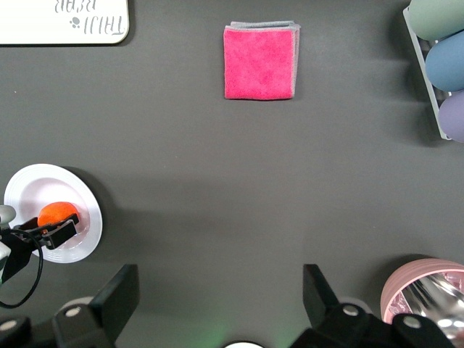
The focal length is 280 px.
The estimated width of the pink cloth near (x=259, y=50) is 5 inches.
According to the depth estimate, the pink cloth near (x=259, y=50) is 18 inches from the camera.
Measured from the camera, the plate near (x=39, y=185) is 23 inches away.
